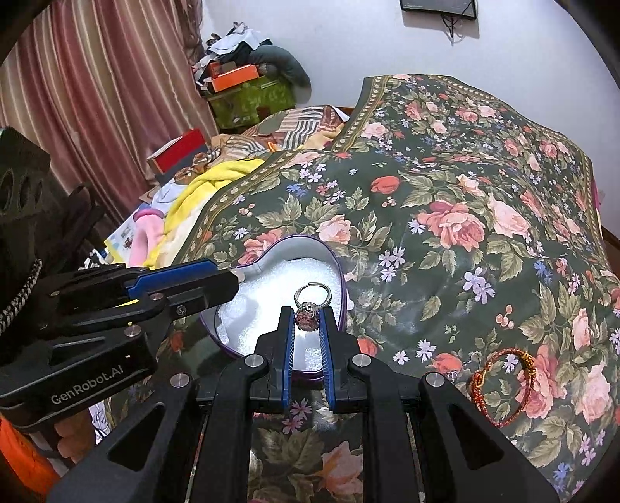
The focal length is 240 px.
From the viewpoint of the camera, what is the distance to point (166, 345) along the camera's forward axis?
0.581 ft

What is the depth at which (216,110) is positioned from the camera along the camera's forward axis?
1388mm

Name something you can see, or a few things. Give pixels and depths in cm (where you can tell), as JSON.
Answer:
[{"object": "heart-shaped box", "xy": [341, 279], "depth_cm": 15.0}, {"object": "silver ring", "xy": [310, 305]}, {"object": "floral cloth", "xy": [445, 185], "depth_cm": 19.8}, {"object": "red-and-gold bracelet", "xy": [503, 380]}]

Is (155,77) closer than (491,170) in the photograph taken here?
No

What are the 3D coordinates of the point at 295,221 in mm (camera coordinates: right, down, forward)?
(-7, -34, 236)

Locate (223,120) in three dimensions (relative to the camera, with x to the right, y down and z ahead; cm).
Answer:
(-55.7, -96.9, 144.2)

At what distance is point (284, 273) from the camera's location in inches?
6.94

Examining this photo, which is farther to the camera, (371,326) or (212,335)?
(371,326)

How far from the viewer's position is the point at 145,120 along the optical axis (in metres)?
1.18

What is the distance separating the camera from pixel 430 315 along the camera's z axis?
0.15 meters

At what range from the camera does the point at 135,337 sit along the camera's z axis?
0.06 meters

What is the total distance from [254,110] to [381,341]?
1515mm

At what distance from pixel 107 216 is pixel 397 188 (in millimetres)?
1810

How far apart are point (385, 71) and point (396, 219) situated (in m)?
1.41

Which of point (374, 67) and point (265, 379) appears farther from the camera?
point (374, 67)

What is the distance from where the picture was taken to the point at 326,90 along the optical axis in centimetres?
135.0

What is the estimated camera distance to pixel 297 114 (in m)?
0.94

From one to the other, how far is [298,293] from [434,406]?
0.12m
